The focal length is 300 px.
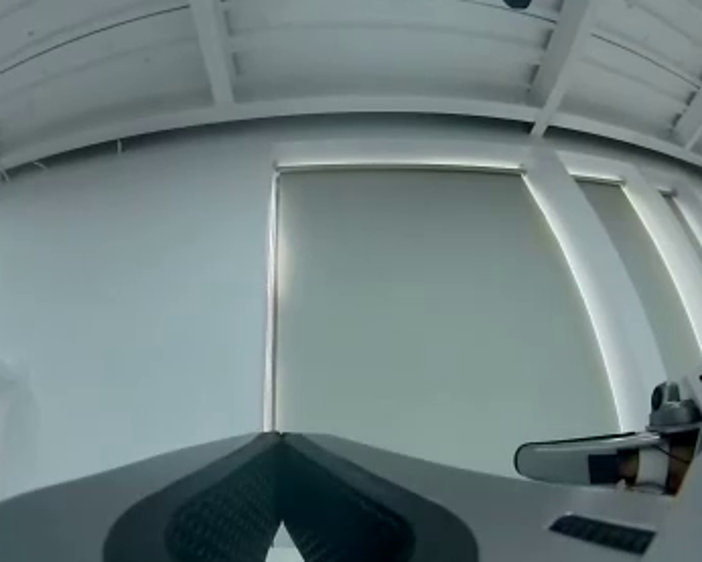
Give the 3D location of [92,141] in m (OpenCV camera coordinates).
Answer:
(-1.548, -0.890, 1.357)

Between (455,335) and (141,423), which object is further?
(455,335)

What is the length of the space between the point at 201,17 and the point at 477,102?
1.517 metres

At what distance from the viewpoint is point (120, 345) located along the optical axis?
926 mm

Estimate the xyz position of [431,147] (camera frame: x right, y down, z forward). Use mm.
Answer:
(489, -782, 1734)

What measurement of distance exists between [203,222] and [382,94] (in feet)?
3.917

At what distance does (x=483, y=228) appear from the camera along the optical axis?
162.6 cm

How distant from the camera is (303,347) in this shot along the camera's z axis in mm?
1189

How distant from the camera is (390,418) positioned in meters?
1.092

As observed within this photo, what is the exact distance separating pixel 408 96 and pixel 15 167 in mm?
2906

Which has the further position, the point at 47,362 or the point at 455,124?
the point at 455,124

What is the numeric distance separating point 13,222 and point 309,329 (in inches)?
76.90

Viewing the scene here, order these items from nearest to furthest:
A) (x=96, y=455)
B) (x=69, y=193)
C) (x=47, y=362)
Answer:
1. (x=96, y=455)
2. (x=47, y=362)
3. (x=69, y=193)

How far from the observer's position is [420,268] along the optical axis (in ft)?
4.735

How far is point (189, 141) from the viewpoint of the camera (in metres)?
1.578

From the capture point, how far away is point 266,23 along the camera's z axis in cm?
124.4

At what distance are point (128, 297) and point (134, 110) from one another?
1.236 meters

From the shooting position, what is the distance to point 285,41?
1.349 meters

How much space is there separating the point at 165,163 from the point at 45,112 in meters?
1.037

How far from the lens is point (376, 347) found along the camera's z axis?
48.27 inches

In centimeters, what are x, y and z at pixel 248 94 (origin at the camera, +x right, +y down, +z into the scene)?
(-53.7, -105.8, 148.3)

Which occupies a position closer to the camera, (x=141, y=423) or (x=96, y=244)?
(x=141, y=423)

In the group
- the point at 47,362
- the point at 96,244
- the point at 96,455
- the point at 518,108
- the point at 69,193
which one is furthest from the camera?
the point at 518,108
